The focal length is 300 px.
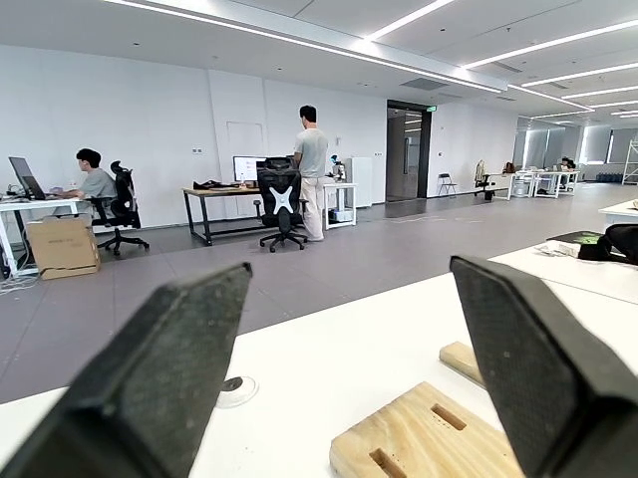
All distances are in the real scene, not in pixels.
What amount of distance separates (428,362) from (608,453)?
36.0cm

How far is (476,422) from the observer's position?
0.247 m

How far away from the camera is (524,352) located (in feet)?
0.203

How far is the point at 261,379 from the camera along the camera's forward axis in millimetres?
354

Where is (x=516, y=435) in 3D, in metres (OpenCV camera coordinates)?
(0.040, 0.039, 0.065)

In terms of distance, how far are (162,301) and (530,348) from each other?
7.5 centimetres

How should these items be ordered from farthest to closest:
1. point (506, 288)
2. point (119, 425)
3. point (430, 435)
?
point (430, 435), point (506, 288), point (119, 425)

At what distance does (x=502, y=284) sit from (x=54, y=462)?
87 mm

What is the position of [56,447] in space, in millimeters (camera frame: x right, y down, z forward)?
(-40, 28, 43)

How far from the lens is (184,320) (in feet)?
0.208

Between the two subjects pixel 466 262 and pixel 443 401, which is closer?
pixel 466 262

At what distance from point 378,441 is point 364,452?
0.55 inches

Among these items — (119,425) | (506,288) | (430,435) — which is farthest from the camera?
(430,435)

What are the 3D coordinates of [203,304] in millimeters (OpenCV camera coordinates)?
(-30, 11, 70)

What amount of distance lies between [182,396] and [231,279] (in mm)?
32

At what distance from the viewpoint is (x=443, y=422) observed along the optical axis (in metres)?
0.248

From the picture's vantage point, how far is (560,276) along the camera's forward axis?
27.71 inches

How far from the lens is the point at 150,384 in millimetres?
53

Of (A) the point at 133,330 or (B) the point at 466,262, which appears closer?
(A) the point at 133,330

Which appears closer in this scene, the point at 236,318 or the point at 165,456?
the point at 165,456

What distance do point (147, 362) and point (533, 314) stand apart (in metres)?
0.073

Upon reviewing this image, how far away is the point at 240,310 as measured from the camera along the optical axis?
9.1 cm

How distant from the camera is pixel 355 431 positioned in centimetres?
24.3
